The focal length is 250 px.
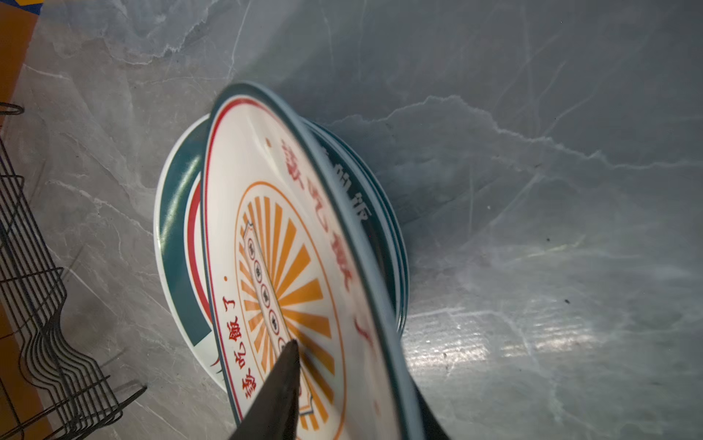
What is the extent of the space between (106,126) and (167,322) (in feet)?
0.66

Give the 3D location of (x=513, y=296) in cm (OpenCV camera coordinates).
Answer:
(8.5, 3.9, 12.4)

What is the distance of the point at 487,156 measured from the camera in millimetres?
119

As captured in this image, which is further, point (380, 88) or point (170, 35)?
point (170, 35)

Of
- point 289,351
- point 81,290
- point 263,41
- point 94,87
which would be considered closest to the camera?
point 289,351

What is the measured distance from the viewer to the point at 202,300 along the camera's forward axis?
0.19 meters

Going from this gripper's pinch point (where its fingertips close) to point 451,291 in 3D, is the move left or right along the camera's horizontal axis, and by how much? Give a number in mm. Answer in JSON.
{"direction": "right", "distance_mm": 61}

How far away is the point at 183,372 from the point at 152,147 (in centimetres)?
22.2

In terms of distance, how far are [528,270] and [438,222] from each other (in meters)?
0.05

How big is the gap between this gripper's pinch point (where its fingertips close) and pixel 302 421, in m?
0.03

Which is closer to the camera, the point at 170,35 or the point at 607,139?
the point at 607,139

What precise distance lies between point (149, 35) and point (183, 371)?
1.007 feet

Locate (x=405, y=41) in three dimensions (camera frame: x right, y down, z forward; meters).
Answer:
(0.032, -0.082, 0.126)

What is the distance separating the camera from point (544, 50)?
0.343 ft

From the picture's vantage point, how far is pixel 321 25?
0.470 ft

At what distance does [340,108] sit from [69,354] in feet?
1.90

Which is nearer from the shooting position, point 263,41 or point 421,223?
point 421,223

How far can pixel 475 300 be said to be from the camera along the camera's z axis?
13.2 cm

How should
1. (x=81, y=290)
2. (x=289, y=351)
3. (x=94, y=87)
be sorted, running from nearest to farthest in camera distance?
(x=289, y=351) → (x=94, y=87) → (x=81, y=290)

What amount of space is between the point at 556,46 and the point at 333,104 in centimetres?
10.5

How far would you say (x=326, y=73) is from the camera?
146mm

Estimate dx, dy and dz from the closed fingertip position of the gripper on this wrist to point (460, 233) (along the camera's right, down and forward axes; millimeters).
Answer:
(62, -41, 35)

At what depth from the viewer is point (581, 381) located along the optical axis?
11.8cm

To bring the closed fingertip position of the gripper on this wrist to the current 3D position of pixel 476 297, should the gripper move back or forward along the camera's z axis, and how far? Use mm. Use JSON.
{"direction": "forward", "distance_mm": 37}

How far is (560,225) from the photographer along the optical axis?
112 millimetres

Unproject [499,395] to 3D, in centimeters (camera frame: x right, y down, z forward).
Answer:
(8.5, 9.3, 13.4)

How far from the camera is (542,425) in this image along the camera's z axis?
0.419 feet
